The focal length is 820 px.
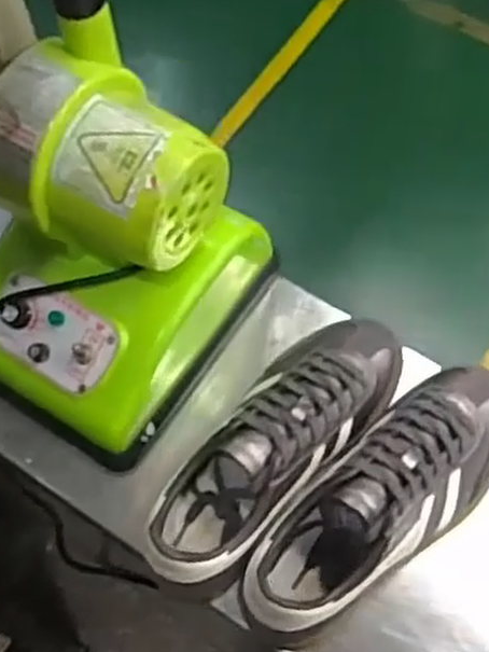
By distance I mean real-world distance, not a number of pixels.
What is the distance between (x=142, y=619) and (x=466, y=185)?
894mm

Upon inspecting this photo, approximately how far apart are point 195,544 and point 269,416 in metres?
0.119

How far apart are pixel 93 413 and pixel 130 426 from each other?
1.23 inches

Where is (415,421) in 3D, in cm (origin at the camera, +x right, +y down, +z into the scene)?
(12.3, 7.0, 58.7)

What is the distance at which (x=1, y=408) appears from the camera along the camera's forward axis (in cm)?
68.2

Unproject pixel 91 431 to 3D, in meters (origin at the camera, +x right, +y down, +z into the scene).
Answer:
(-0.117, 0.081, 0.625)

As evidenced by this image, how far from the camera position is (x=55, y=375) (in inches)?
24.74

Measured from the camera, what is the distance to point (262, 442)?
56.7cm

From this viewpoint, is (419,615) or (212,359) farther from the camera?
(212,359)

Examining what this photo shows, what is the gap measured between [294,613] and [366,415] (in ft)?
0.557

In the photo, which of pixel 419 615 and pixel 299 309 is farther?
pixel 299 309

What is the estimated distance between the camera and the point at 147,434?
65.3 centimetres

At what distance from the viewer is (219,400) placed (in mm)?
719

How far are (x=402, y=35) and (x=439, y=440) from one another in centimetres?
99.1

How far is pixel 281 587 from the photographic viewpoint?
585mm

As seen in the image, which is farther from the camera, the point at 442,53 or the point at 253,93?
the point at 442,53

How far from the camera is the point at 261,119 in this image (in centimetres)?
144.8

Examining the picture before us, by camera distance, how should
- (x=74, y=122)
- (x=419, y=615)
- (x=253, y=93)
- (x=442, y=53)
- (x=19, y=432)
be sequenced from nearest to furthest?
(x=74, y=122) → (x=419, y=615) → (x=19, y=432) → (x=253, y=93) → (x=442, y=53)

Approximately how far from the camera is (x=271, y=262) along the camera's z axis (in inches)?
28.74

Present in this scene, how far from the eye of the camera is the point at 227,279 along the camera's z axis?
26.77 inches

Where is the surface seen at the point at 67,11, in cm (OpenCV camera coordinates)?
(-11.3, -20.0, 53.0)

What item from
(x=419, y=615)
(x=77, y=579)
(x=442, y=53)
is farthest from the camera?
(x=442, y=53)

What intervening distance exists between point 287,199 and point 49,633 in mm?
832
